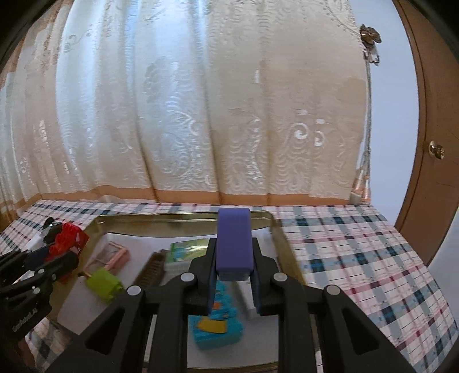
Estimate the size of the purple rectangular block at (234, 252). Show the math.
Actual span ≈ 4.3 cm
Edge pixels: (234, 208), (234, 280)
Span in the image = 280 - 208 = 72 px
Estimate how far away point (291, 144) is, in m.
0.294
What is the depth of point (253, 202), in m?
0.361
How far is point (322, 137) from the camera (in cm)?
28.1
